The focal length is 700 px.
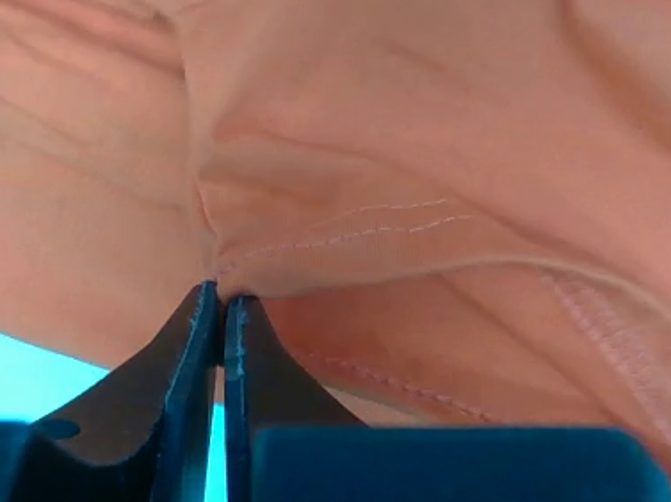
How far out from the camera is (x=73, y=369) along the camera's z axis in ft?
0.714

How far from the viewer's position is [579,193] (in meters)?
0.168

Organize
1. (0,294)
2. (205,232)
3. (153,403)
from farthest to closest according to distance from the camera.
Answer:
1. (0,294)
2. (205,232)
3. (153,403)

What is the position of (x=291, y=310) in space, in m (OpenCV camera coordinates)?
(-0.012, 0.016, 0.190)

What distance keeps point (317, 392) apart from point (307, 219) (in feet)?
0.285

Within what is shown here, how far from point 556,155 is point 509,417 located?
69 mm

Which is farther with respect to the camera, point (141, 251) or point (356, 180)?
point (141, 251)

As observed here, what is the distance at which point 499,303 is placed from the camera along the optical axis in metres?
0.181

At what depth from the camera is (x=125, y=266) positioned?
0.644 feet

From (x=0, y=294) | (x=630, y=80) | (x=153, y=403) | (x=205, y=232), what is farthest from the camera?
(x=0, y=294)

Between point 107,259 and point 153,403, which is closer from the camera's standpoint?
point 153,403

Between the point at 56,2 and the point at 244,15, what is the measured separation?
0.170 ft

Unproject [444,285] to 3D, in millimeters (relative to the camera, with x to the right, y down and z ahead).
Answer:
(28, 9, 187)

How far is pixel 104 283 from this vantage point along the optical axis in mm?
199

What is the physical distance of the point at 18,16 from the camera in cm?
17.0

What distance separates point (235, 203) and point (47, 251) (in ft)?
0.217

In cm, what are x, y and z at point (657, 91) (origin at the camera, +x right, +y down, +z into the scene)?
(7.0, -3.5, 15.9)

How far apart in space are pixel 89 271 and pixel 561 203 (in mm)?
129

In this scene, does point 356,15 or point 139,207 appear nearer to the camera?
point 356,15

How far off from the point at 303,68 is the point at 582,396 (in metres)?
0.109

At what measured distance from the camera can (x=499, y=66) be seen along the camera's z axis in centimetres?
16.4

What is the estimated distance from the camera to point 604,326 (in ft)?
0.581

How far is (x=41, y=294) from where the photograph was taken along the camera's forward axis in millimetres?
204
